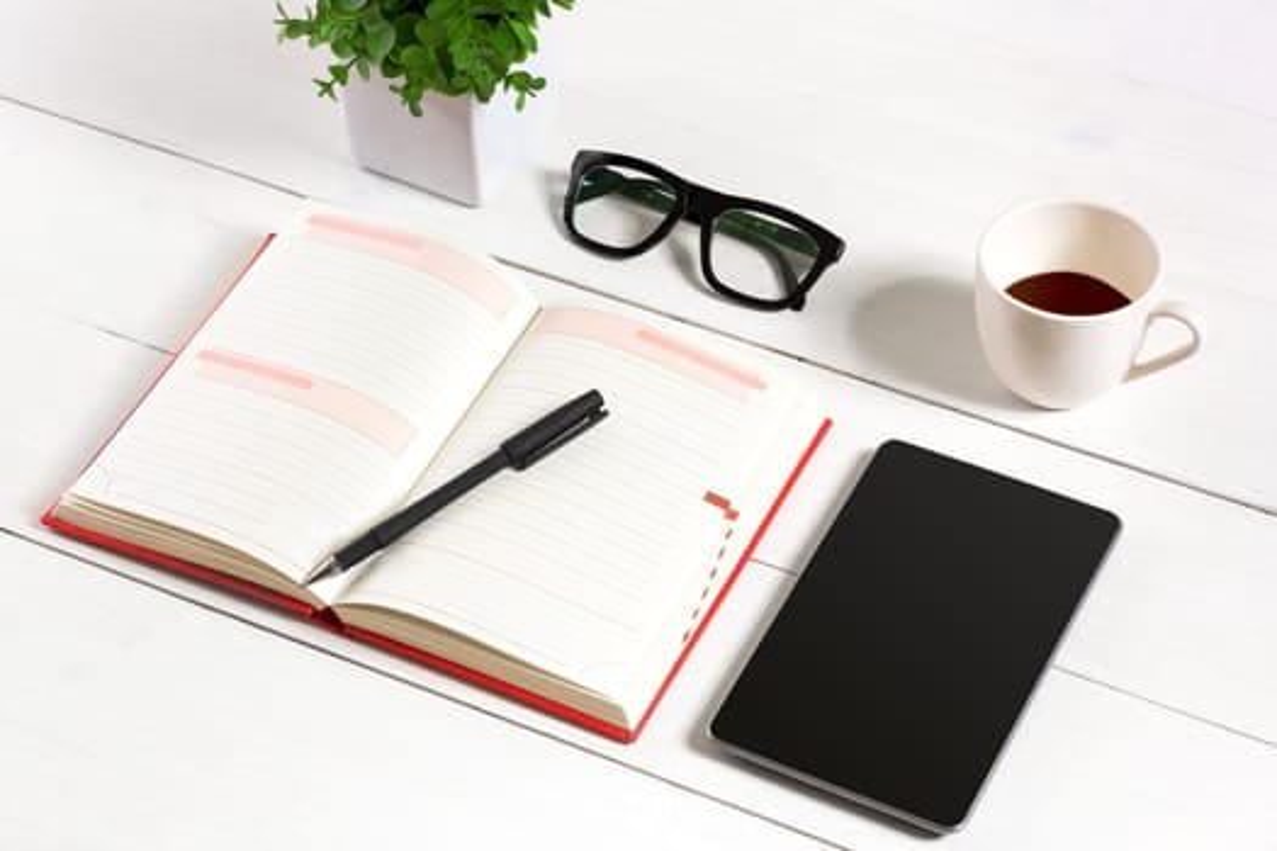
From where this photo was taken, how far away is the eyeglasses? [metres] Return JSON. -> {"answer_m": 1.51}
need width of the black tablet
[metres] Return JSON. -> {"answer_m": 0.10}
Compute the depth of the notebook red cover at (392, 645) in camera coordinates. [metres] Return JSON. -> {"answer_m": 1.35}
